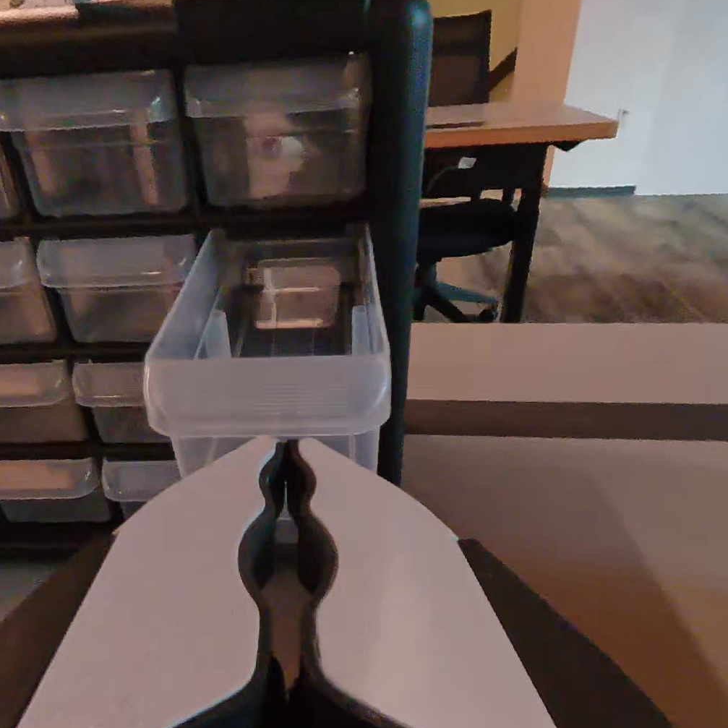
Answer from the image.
In terms of distance to the camera, between the point at column 552, row 650 and the point at column 342, row 512 the larger belongs to the point at column 342, row 512.
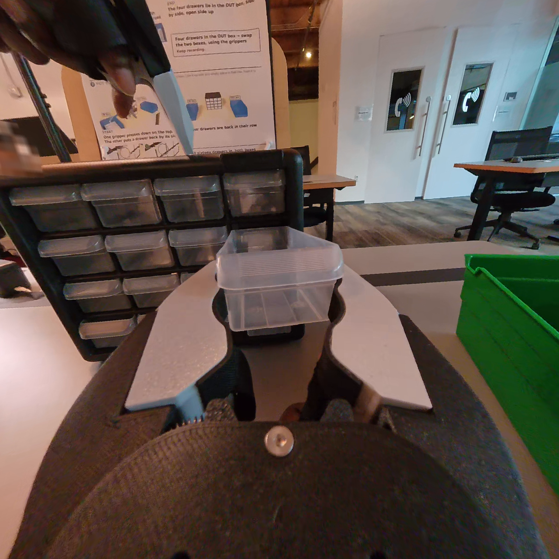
In terms of distance to the camera, between the point at column 507, row 97 and the point at column 87, row 267 the larger belongs to the point at column 507, row 97.
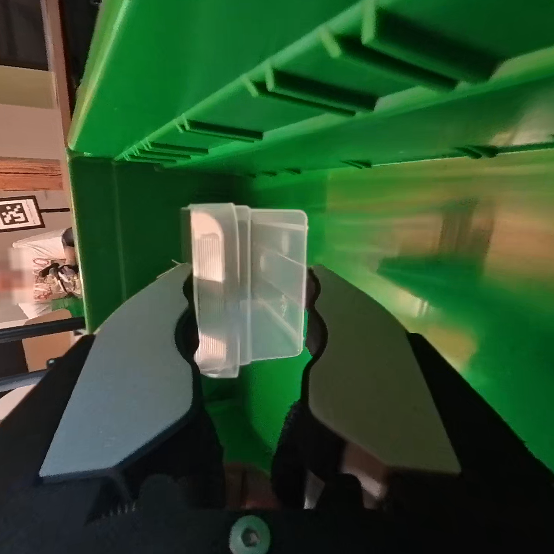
In terms of distance to the camera, between the point at column 338, row 380 and the point at column 224, row 257 the larger belongs to the point at column 224, row 257.
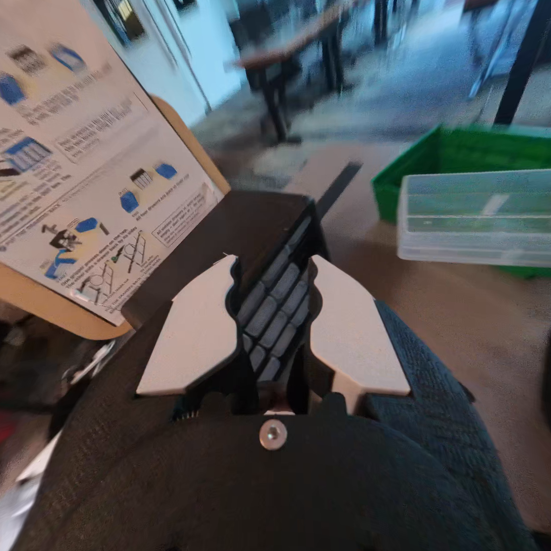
In terms of distance to the camera, between the point at column 356, row 234 and the point at column 234, row 289 the larger belongs to the point at column 356, row 234.
